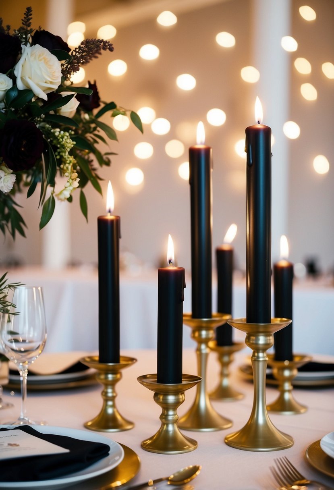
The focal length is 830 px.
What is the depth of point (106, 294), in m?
1.04
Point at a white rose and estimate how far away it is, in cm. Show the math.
Pixel: (38, 71)
Edge pixels: (26, 45), (47, 99)
Apparent size = sqrt((47 - 26)^2 + (99 - 45)^2) = 58 px
Real size: about 6.9 cm
Distance = focal length * real size / apparent size = 830 * 6.9 / 58 = 98.7 cm
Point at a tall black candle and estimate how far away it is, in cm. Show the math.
Pixel: (259, 221)
Edge pixels: (257, 97), (259, 322)
Apparent size = sqrt((259 - 257)^2 + (322 - 97)^2) = 225 px
Real size: about 26.1 cm
Distance = focal length * real size / apparent size = 830 * 26.1 / 225 = 96.3 cm
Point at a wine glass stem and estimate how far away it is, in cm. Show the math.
Pixel: (23, 389)
Edge pixels: (23, 366), (23, 418)
Apparent size = 418 - 366 = 52 px
Real size: about 6.4 cm
Distance = focal length * real size / apparent size = 830 * 6.4 / 52 = 102.2 cm
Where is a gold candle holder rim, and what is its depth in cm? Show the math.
Pixel: (168, 387)
Edge pixels: (139, 382), (201, 380)
Apparent size = sqrt((201 - 139)^2 + (382 - 380)^2) = 62 px
Real size: about 6.8 cm
Distance = focal length * real size / apparent size = 830 * 6.8 / 62 = 91.0 cm
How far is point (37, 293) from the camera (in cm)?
104.2
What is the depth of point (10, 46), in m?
1.00
